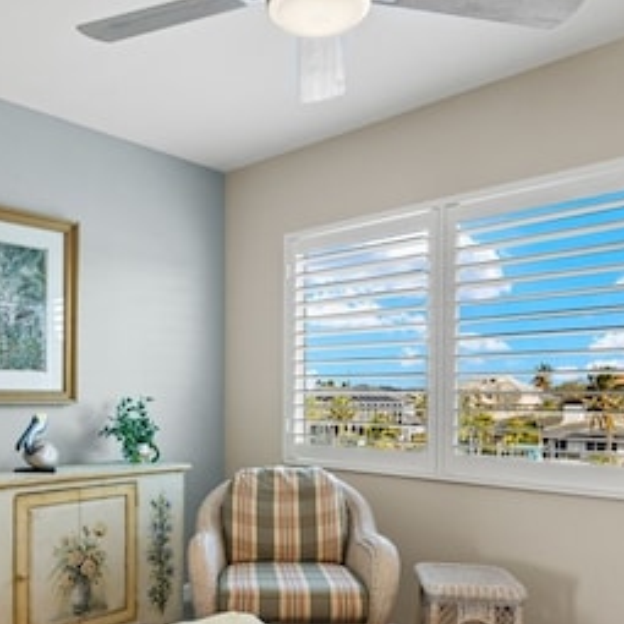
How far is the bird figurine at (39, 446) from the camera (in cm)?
302.1
